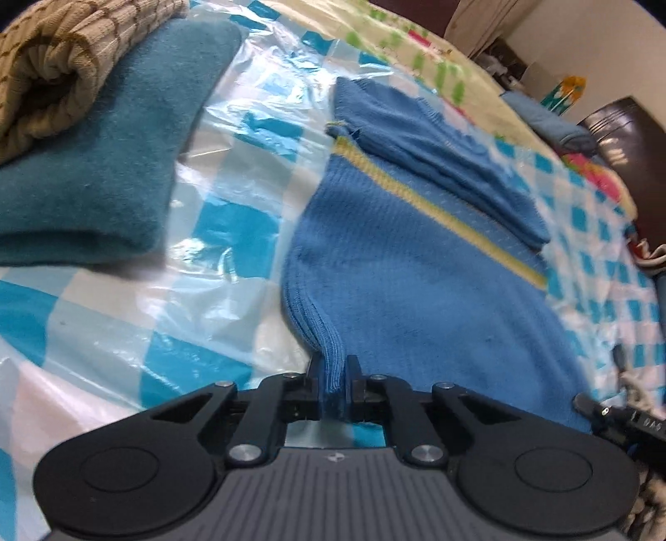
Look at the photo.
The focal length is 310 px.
Estimate the distance between the camera and the point at 462,58. Tell me briefly.
=> Roughly 0.827 m from the viewpoint.
Is the teal folded garment near 104,167 more remote from the camera than the point at 383,68?
=> No.
The blue-and-white checked plastic sheet near 233,175: more than 0.41 m from the lens or not?
=> No.
